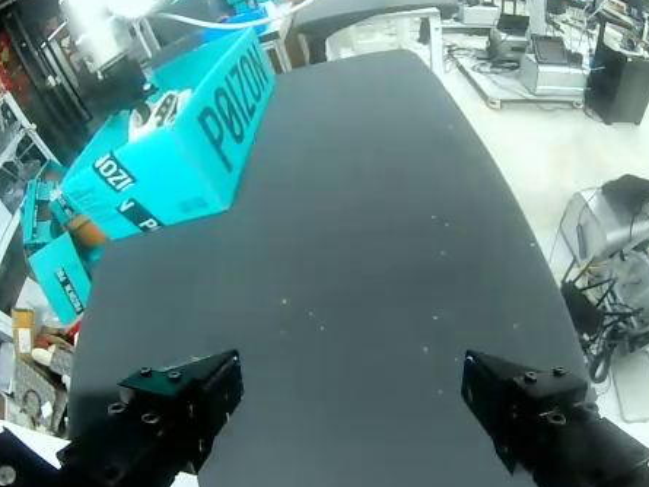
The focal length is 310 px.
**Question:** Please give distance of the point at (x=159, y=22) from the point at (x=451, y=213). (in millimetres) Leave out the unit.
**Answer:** 1950

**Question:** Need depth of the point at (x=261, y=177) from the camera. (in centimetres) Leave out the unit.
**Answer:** 44.9

